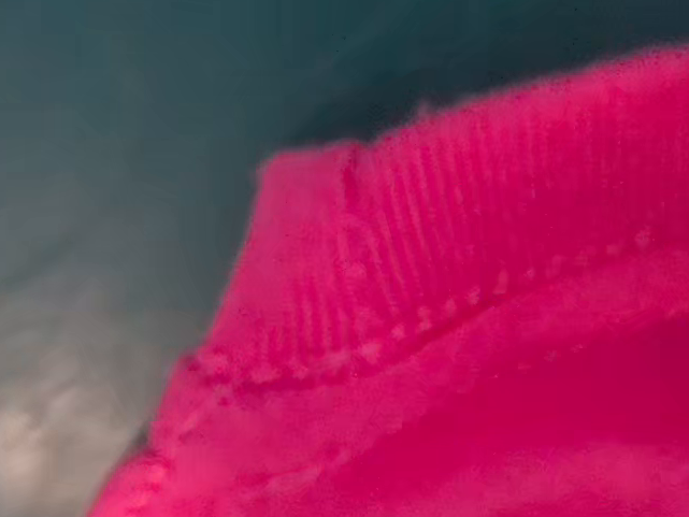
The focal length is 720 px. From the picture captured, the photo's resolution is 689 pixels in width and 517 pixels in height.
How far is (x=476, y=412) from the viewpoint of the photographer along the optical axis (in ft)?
0.23

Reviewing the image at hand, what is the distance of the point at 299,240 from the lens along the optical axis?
0.222ft

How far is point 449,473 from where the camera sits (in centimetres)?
7.2

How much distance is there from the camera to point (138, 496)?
0.07 metres

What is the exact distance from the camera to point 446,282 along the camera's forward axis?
0.07 meters

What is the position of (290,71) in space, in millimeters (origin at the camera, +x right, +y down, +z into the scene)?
(-5, -14, 64)

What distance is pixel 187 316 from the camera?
0.07 metres

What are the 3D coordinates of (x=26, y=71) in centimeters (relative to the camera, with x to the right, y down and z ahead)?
(-2.7, -1.4, 6.4)

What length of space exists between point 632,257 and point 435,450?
0.083ft

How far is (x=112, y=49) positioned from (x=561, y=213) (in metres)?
0.04

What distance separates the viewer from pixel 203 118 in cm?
6.5

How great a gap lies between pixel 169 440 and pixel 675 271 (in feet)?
0.17

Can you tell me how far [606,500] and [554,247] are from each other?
25 millimetres

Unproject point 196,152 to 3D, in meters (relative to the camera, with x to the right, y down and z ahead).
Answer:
(-0.013, -0.008, 0.065)

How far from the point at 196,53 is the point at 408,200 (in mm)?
21

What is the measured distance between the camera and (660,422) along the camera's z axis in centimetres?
7.1

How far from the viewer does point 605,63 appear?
0.06 m

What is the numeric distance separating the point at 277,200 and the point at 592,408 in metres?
0.04
